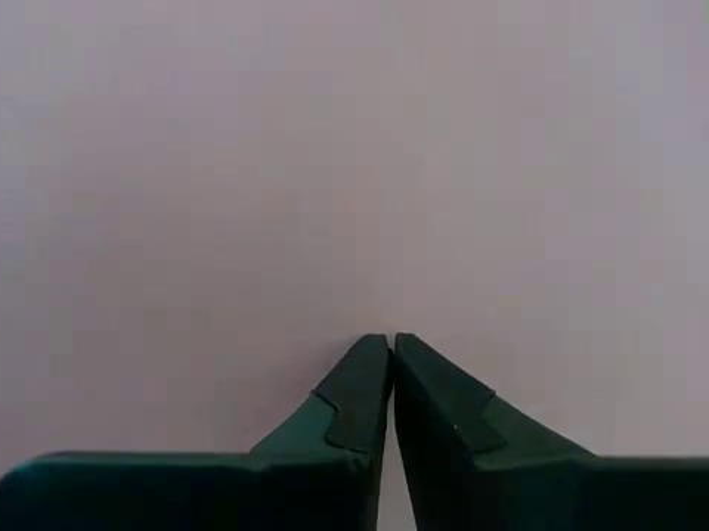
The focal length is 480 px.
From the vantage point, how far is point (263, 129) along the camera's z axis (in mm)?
97

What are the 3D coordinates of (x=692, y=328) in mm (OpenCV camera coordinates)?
(94, 17, 135)

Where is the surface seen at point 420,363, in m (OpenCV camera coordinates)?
(0.012, 0.018, 0.086)

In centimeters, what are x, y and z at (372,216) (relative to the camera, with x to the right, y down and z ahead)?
(0.4, -1.1, 10.6)

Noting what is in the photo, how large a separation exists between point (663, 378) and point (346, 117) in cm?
11.0

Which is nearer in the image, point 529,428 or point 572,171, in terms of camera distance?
point 529,428

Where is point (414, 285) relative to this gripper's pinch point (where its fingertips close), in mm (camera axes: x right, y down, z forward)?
(8, -15, 1)

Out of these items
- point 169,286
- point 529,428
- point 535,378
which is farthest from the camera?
point 535,378

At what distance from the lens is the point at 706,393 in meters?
0.137

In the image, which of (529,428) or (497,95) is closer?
(529,428)

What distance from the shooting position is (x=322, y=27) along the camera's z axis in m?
0.101

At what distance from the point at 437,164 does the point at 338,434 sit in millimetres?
71

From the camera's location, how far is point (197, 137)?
0.093 m

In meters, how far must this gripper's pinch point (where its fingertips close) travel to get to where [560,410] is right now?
0.050

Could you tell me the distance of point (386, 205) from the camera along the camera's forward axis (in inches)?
4.22

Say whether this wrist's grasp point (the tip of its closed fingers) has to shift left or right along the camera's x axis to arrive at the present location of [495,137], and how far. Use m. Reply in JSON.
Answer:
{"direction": "right", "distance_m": 0.028}

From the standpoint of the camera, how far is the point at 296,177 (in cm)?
10.0

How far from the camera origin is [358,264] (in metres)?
0.105

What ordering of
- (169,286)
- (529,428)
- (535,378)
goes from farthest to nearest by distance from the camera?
(535,378)
(169,286)
(529,428)

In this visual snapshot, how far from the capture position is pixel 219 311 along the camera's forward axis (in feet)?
0.314

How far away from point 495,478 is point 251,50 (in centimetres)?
8.8

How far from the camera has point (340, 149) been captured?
103mm

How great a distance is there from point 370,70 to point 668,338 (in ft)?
0.351

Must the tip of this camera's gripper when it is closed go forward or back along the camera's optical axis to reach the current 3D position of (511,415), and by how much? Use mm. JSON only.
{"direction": "back", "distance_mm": 42}

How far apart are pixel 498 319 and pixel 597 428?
42mm

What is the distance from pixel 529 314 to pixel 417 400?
2.11 inches

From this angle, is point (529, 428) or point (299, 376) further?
point (299, 376)
